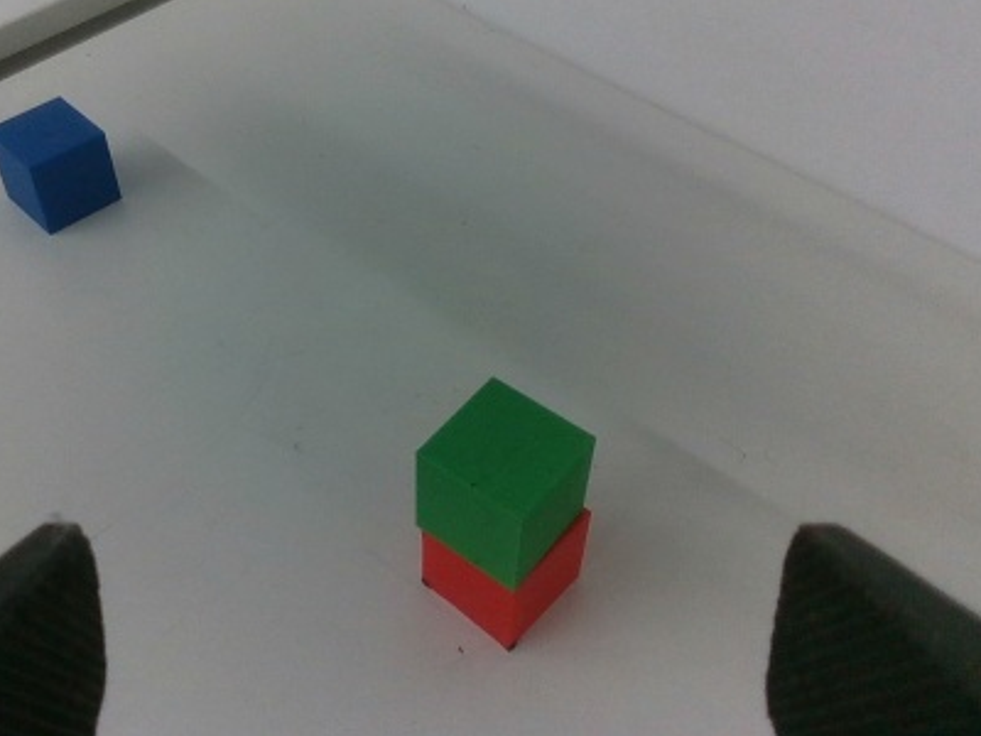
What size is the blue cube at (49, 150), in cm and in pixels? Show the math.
Real span ≈ 6.8 cm
Edge pixels: (30, 109), (81, 218)
Apparent span = √((81 − 30)² + (218 − 109)²) = 120 px
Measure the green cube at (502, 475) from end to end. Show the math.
Real span ≈ 6.7 cm
Edge pixels: (453, 547), (548, 410)
Apparent span = √((548 − 453)² + (547 − 410)²) = 167 px
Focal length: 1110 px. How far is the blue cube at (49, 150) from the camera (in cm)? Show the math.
Depth = focal length × real span / apparent span = 1110 × 6.8 / 120 = 62.9 cm
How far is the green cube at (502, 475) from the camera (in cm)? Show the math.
Depth = focal length × real span / apparent span = 1110 × 6.7 / 167 = 44.5 cm
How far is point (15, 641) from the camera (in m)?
0.094
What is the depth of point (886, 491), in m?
0.524
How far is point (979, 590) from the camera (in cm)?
48.9
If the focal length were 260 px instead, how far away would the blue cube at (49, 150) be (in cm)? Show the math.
Depth = focal length × real span / apparent span = 260 × 6.8 / 120 = 14.7 cm
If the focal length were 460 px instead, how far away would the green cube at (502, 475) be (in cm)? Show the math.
Depth = focal length × real span / apparent span = 460 × 6.7 / 167 = 18.5 cm
